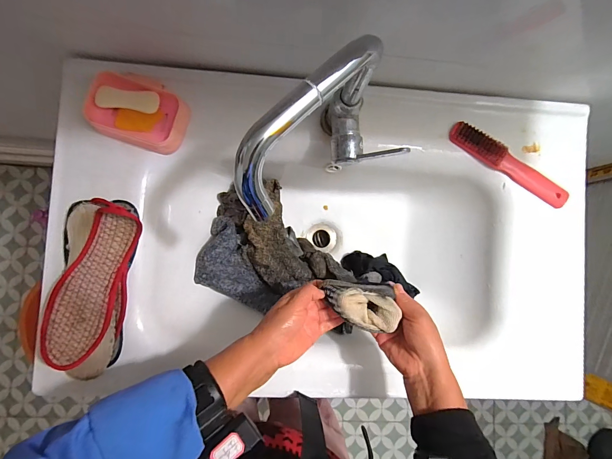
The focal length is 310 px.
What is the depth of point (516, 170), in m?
0.477
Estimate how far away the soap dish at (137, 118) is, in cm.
43.9
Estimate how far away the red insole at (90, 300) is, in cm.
41.4
